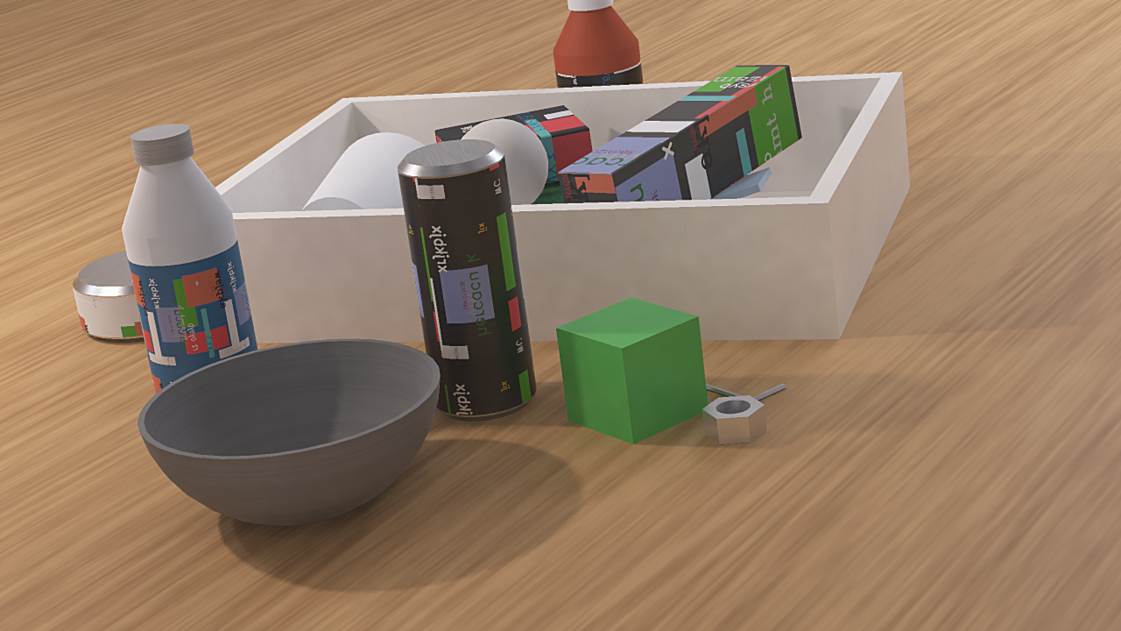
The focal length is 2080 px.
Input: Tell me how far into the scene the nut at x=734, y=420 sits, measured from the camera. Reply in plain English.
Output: The range from the camera to the nut at x=734, y=420 is 97.8 cm.
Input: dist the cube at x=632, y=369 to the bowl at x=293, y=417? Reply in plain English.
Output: The Euclidean distance from the cube at x=632, y=369 to the bowl at x=293, y=417 measures 17.3 cm.
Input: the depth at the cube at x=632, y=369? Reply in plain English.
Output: The depth at the cube at x=632, y=369 is 98.7 cm.
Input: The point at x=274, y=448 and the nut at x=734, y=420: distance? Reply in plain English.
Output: The vector from the point at x=274, y=448 to the nut at x=734, y=420 has a length of 22.6 cm.
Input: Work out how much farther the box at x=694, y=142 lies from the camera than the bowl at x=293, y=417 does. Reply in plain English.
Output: The difference in camera distance, the box at x=694, y=142 minus the bowl at x=293, y=417, is 16.0 cm.
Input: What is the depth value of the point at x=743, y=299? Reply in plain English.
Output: The point at x=743, y=299 is at a depth of 109.9 cm.
